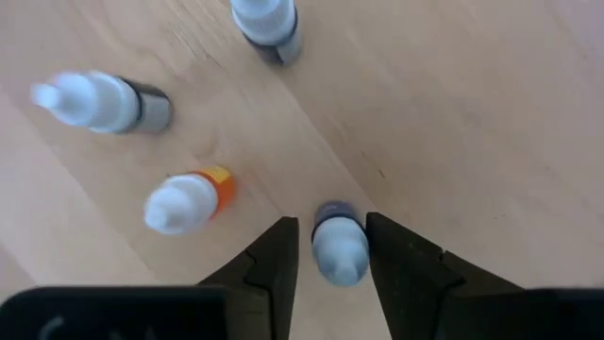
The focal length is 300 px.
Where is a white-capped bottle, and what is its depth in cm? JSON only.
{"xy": [99, 102], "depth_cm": 8.3}
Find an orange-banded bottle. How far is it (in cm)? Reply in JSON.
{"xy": [192, 196], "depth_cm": 8.6}
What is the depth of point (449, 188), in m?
0.118
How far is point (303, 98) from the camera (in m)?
0.117
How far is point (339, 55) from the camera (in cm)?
11.5
